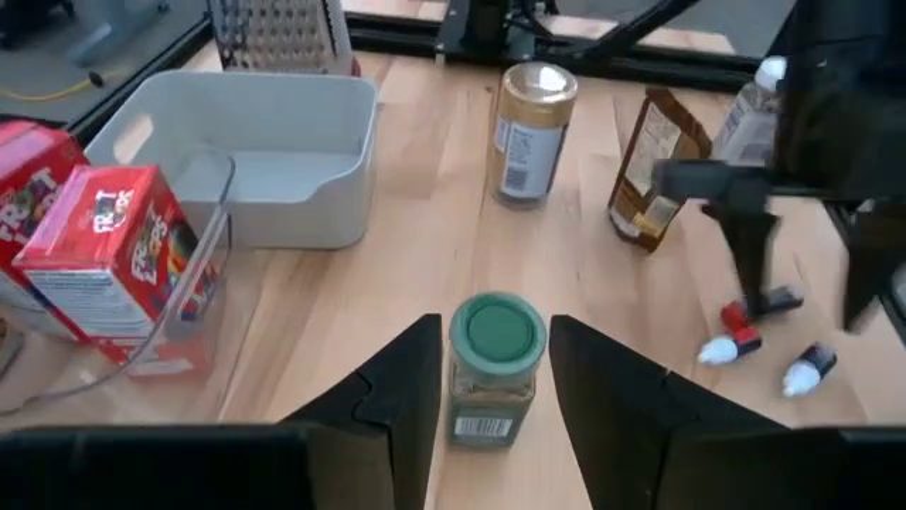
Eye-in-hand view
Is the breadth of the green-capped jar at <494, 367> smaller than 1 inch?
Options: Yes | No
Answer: No
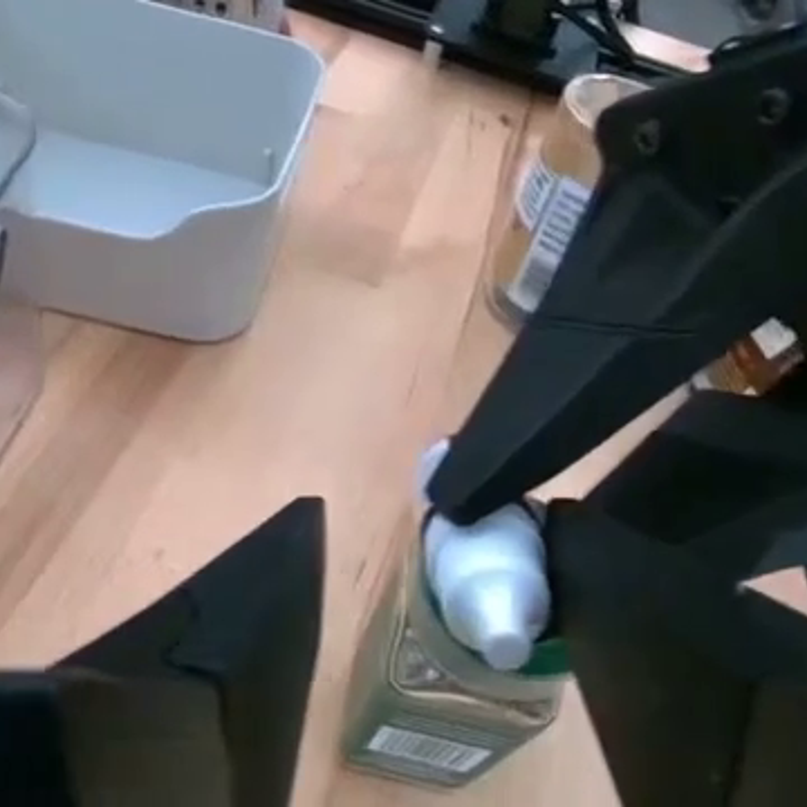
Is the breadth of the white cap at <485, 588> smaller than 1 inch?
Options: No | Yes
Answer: Yes
